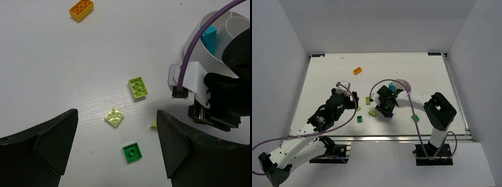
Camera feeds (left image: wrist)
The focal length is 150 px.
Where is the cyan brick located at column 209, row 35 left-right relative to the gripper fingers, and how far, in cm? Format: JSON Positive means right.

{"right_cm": 18}

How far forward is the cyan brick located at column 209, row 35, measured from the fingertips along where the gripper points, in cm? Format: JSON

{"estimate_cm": 20}

